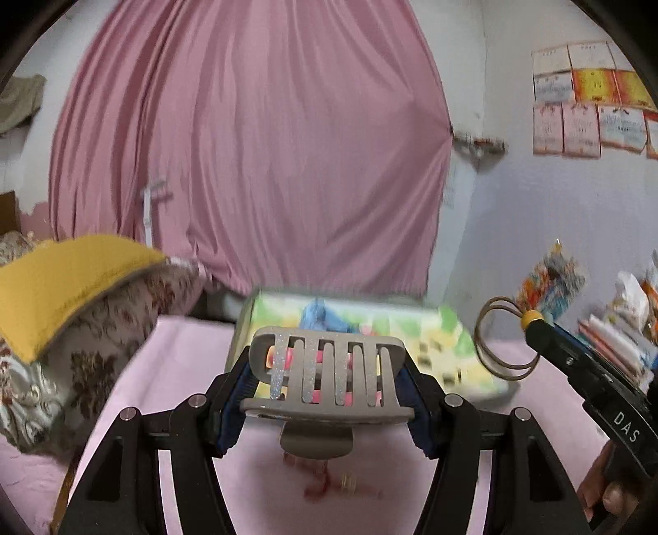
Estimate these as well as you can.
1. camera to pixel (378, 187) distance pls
1152 mm
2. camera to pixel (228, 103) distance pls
904 mm
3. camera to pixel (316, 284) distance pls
1324 mm
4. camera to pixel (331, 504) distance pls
137 mm
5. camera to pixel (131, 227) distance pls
1006 mm
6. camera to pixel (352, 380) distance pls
75 mm
